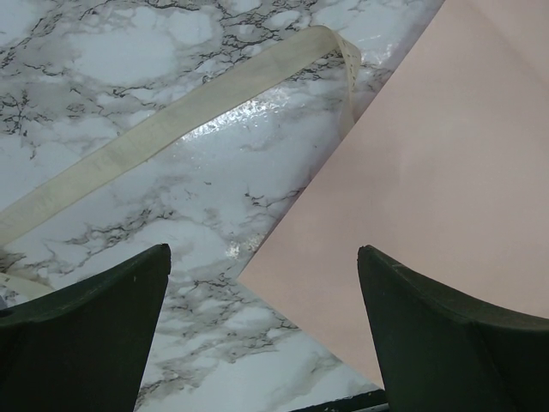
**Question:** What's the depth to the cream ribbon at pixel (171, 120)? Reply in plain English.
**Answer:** The distance from the camera to the cream ribbon at pixel (171, 120) comes out to 26.0 centimetres.

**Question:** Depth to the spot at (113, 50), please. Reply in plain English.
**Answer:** In this image, the depth of the spot at (113, 50) is roughly 24.8 centimetres.

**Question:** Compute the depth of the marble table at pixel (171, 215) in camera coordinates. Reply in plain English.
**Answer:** The marble table at pixel (171, 215) lies at roughly 28.0 centimetres from the camera.

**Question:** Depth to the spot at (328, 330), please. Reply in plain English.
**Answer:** The distance from the camera to the spot at (328, 330) is 30.5 centimetres.

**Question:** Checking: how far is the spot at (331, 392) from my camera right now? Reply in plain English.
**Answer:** From where the picture was taken, the spot at (331, 392) is about 32.4 centimetres away.

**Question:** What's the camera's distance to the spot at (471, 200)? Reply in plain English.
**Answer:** The spot at (471, 200) sits 27.1 centimetres from the camera.

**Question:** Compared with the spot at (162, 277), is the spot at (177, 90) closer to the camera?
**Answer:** no

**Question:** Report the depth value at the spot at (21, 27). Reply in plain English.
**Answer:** Looking through the camera, the spot at (21, 27) is about 24.5 centimetres away.

